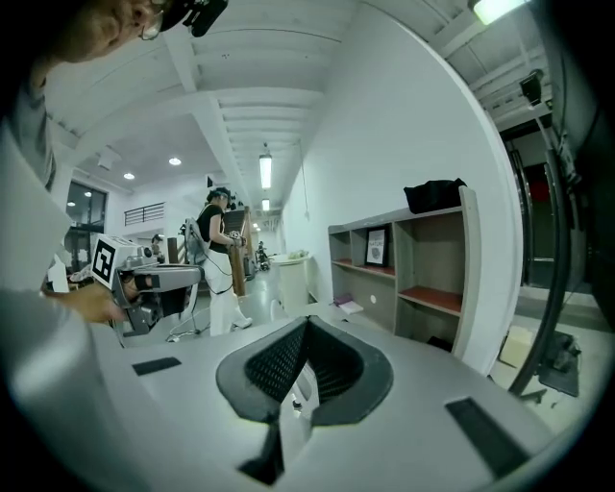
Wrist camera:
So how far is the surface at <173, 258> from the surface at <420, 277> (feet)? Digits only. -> 12
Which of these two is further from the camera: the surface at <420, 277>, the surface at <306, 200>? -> surface at <306, 200>
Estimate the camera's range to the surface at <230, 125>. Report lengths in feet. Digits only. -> 5
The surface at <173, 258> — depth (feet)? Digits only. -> 8
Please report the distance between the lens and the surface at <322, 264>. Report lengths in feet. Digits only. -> 6
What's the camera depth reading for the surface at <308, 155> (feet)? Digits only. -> 6
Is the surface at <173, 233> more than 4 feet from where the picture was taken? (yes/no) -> Yes
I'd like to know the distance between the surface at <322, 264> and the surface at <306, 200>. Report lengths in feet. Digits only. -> 3
